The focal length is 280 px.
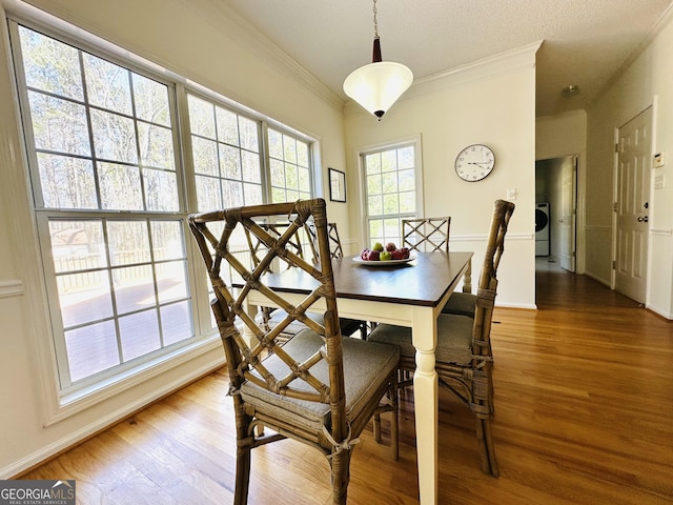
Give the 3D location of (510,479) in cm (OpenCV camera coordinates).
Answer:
(66, 86, 106)

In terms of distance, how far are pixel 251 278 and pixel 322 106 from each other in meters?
3.30

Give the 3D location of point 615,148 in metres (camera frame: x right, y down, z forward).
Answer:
(3.50, -1.30, 3.47)

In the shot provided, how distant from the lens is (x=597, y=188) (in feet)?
13.3

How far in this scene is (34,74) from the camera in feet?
4.23

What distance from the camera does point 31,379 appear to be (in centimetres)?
122

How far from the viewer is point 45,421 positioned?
1.25m

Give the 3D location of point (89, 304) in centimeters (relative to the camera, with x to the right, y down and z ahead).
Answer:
(-131, 28, 147)

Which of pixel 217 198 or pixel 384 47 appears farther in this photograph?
pixel 384 47

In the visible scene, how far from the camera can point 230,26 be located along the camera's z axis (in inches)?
84.9

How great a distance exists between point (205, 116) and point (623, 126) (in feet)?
15.1

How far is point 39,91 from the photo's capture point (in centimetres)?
130

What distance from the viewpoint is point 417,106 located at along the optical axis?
11.0 ft

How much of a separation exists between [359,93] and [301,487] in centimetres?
207

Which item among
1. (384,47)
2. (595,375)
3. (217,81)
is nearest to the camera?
(595,375)

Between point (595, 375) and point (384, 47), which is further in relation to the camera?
point (384, 47)

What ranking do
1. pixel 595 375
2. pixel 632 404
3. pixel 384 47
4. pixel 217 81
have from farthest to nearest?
pixel 384 47, pixel 217 81, pixel 595 375, pixel 632 404

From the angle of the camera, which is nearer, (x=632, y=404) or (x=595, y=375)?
(x=632, y=404)

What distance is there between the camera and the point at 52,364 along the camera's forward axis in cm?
129

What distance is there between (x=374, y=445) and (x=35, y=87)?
2.28m

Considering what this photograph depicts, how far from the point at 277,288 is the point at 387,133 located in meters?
3.11

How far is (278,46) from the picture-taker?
2.56m

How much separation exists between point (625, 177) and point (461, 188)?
2.00m
